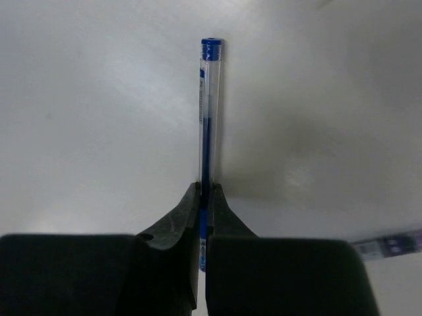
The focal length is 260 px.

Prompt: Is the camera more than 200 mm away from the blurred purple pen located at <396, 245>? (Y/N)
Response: N.

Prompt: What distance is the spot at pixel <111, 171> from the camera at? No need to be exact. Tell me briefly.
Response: Approximately 158 mm.

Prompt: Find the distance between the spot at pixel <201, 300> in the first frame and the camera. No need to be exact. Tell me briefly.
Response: 69 mm, roughly.

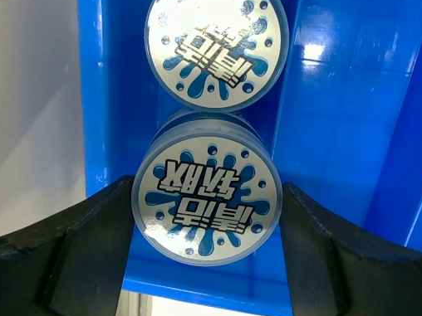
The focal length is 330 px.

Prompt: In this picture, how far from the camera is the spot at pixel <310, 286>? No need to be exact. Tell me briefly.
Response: 95 mm, roughly.

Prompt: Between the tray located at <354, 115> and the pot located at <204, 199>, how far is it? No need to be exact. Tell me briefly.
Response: Roughly 136 mm.

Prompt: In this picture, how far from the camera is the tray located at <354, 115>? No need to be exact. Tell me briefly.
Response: The tray located at <354, 115> sits about 213 mm away.

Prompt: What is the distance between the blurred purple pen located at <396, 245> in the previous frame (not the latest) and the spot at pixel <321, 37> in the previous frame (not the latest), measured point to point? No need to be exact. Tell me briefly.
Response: Estimated: 115 mm.

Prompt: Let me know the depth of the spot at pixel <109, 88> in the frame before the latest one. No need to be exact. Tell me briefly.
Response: Looks like 129 mm.

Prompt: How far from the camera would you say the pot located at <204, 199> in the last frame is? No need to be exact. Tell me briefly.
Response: 130 mm from the camera.

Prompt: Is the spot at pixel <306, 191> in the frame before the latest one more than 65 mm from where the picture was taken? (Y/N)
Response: Y.

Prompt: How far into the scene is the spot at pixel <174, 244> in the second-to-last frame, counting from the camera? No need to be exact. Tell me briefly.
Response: Its depth is about 66 mm.

